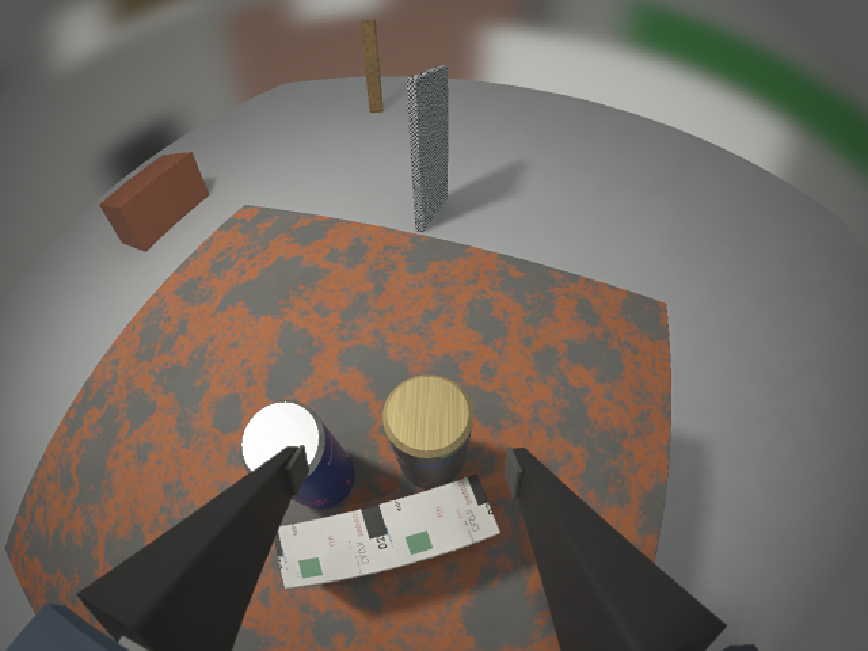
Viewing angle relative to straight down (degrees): 38°
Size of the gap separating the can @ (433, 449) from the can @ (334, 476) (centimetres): 4.7 centimetres
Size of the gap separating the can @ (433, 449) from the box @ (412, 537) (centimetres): 1.2 centimetres
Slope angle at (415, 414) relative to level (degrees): 0°
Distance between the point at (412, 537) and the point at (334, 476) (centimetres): 8.6 centimetres
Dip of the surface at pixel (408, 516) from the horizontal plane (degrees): 0°
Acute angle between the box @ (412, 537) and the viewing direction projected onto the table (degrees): 73°
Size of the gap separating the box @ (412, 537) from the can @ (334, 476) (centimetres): 2.3 centimetres
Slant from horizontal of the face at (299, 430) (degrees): 0°
